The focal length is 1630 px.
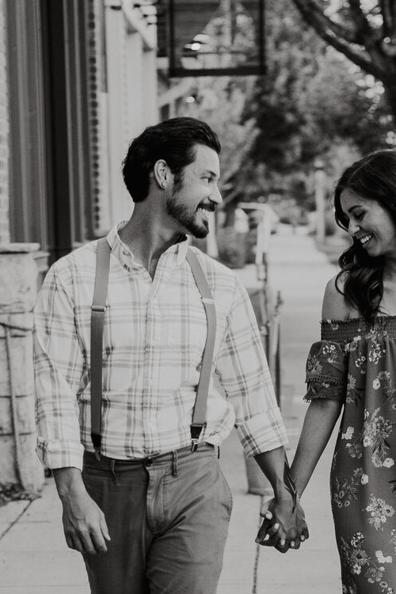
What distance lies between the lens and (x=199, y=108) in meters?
39.6

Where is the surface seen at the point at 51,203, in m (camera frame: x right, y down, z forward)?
(-1.15, -0.73, 12.90)

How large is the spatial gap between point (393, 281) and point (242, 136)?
132 ft

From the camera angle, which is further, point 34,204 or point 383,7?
point 383,7

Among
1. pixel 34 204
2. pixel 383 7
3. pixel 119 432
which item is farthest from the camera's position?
pixel 383 7

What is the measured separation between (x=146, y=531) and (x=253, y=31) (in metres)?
32.9

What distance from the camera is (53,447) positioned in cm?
398

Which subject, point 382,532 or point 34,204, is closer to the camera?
point 382,532

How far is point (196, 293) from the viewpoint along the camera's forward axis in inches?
165

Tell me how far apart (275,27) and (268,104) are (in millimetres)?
7572

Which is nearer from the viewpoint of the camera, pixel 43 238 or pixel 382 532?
pixel 382 532

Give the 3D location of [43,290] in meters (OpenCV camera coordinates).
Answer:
(-0.39, -0.02, 4.12)

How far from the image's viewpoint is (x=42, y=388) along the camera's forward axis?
4.04 m

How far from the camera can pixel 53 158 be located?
42.5 ft

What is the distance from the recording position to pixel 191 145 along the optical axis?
4.11m

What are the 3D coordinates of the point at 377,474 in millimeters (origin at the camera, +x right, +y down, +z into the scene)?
(459, 453, 4157)

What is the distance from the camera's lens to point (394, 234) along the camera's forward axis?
4.21 meters

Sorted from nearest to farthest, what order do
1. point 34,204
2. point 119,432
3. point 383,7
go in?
point 119,432 < point 34,204 < point 383,7

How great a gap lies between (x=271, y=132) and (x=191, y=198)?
46531 millimetres

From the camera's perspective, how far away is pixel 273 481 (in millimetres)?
4221

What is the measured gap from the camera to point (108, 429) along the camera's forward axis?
13.4ft

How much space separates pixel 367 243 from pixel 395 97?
17205mm

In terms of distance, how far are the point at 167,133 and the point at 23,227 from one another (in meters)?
6.98
